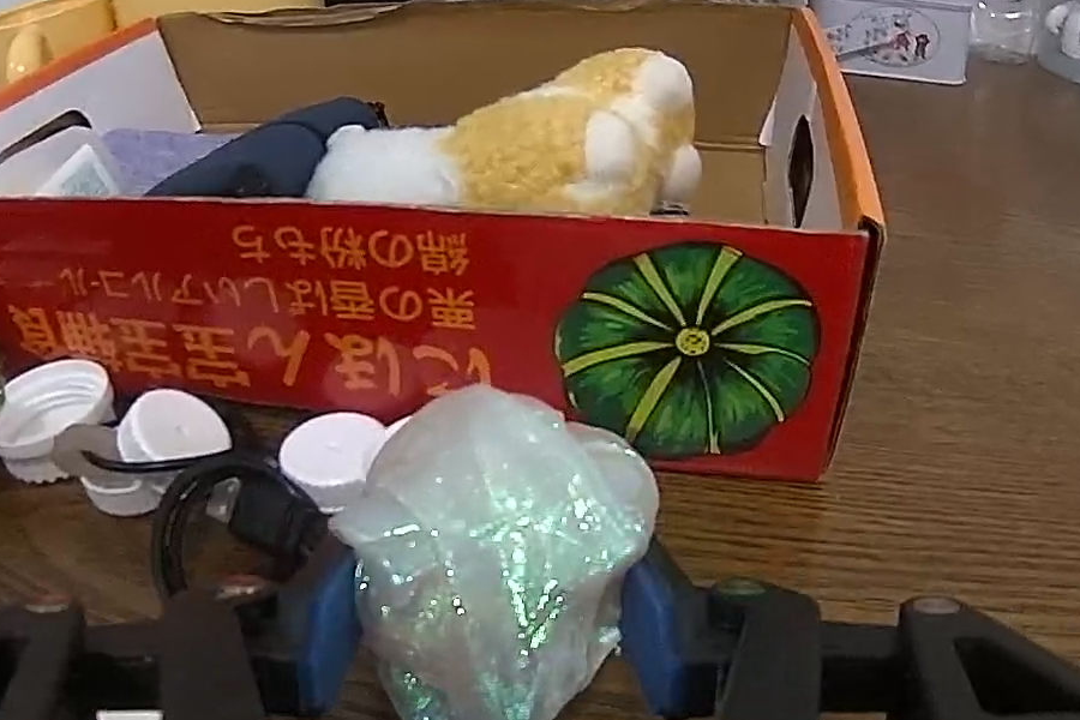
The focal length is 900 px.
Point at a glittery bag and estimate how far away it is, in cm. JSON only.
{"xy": [501, 550], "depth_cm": 12.1}
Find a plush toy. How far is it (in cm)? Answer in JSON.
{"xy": [565, 130], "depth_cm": 23.6}
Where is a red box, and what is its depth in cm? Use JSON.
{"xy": [358, 300], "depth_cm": 21.4}
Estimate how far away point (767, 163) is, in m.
0.369
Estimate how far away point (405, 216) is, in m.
0.196
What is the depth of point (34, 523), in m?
0.218
